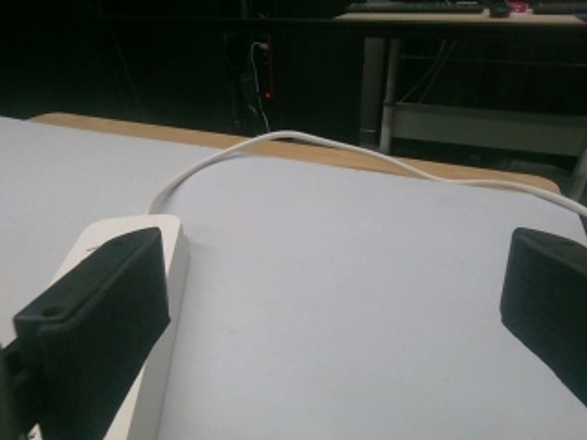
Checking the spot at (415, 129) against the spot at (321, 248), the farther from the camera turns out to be the spot at (415, 129).
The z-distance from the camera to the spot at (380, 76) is 194.3 centimetres.
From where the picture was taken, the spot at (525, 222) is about 33.4 centimetres away.
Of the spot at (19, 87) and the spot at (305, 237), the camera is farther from the spot at (19, 87).
